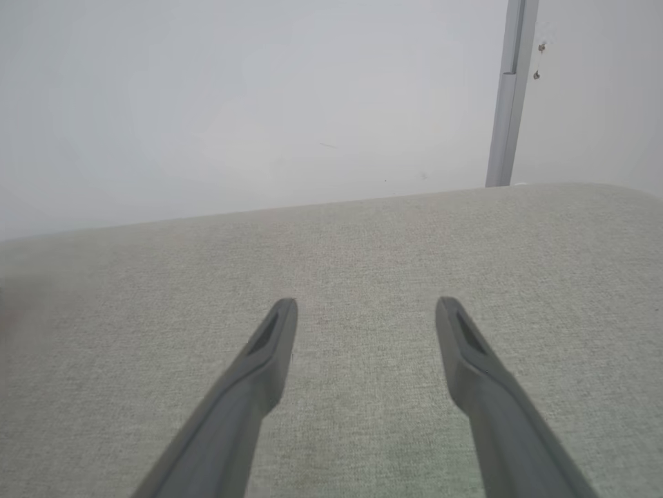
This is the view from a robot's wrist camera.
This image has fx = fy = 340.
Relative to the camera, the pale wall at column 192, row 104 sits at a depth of 491 mm.
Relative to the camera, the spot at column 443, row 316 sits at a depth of 95 mm.
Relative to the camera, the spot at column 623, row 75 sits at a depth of 505 mm.
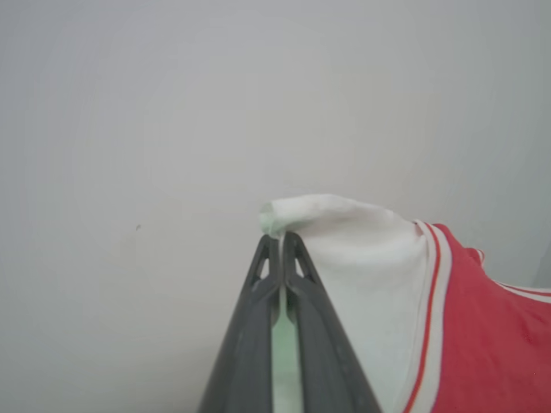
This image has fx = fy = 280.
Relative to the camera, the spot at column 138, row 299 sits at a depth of 392 mm.
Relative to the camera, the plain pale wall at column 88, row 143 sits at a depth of 331 mm.
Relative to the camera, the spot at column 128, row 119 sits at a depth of 336 mm.
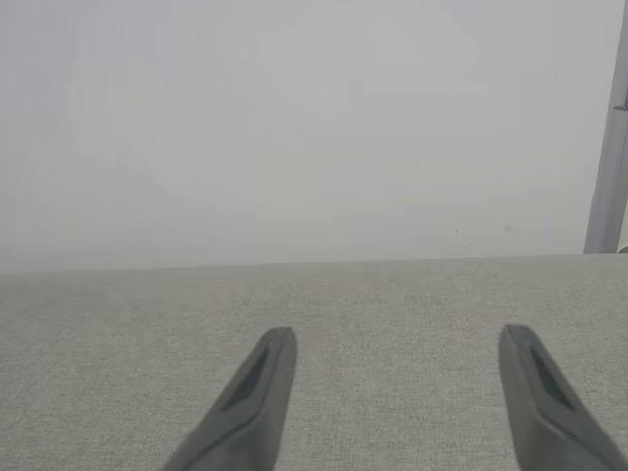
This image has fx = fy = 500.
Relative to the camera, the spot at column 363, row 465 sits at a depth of 254 mm.
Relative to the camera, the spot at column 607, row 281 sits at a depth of 393 mm.
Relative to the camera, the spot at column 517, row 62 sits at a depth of 534 mm.
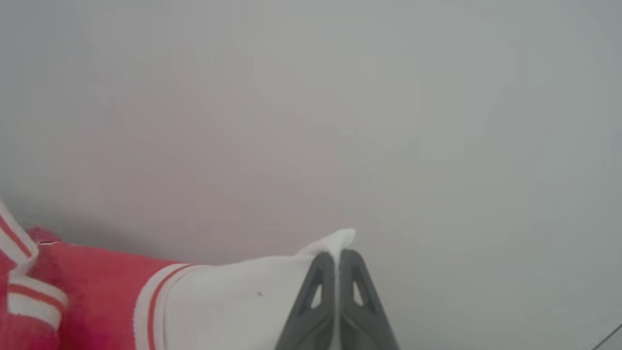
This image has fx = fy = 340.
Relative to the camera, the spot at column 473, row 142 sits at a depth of 293 mm.
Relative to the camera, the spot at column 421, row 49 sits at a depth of 271 mm.
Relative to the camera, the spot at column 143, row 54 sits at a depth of 319 mm.
